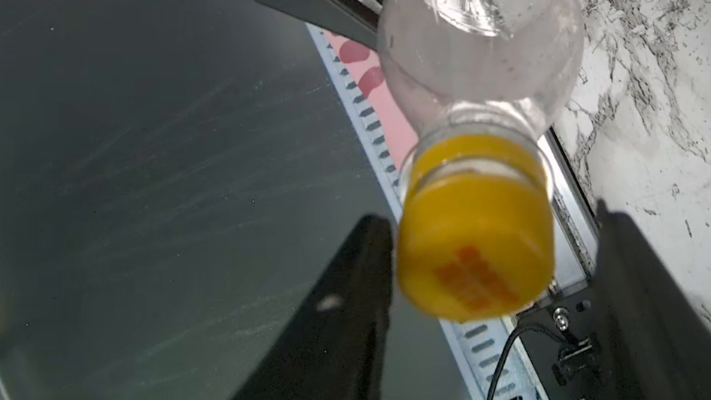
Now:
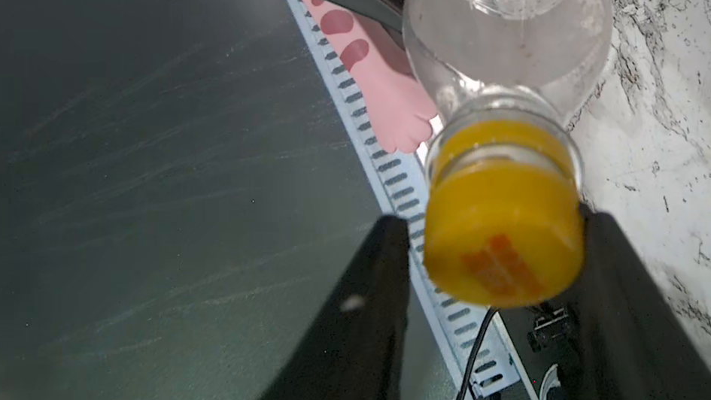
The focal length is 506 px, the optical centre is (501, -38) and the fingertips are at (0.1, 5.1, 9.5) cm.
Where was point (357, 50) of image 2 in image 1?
[374, 77]
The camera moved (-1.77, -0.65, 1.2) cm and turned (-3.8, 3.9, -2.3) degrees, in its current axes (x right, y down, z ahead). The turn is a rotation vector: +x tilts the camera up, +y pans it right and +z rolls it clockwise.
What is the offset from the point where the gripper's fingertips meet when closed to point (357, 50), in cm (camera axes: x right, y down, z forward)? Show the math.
Same point in image 1: (374, 77)
Lens distortion: small
With the camera's turn undone = (374, 77) rotated by (3.8, -3.9, 2.3) degrees = (335, 38)
Parallax in x = 335 - 357 = -22 px
Pixels from centre = 335 - 501 = -166 px
Depth = (focal length * move right - pixels from centre * move ahead) / parallax = (506 * (-1.77) - (-166) * 1.2) / (-22) = (-895.62 - (-199.2)) / (-22) = -696.42 / (-22) = 31.7 cm
Right of the camera: about -9.0 cm
Down from the camera: about 5.1 cm
Offset = (right, down, depth) - fingertips = (-9.0, 5.1, 31.7) - (0.1, 5.1, 9.5) = (-9.1, 0.0, 22.2) cm
Is that point where the fingertips would close? no
